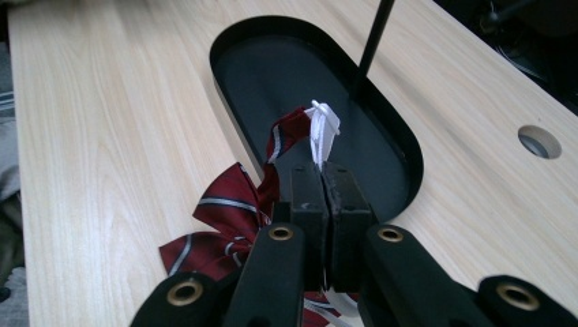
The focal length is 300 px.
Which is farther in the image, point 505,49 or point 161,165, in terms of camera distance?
point 505,49

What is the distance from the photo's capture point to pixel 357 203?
0.253ft

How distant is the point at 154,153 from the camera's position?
11.58 inches

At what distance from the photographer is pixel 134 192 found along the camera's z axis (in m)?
0.271

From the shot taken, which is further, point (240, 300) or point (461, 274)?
point (461, 274)

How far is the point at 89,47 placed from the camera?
14.44 inches

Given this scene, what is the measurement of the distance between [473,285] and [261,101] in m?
0.272

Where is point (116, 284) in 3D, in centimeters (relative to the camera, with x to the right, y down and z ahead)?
(-13.4, 9.4, 23.0)

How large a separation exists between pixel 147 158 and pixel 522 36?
1.879 meters

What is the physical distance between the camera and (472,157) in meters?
0.325

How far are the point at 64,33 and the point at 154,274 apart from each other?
0.342 meters

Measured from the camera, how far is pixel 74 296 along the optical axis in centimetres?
22.3

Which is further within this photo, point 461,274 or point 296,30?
point 296,30

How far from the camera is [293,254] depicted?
0.063 meters

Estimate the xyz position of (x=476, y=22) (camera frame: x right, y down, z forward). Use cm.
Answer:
(82.7, -62.1, 129.5)

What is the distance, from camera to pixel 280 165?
0.298 metres

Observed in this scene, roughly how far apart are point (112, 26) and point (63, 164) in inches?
8.46
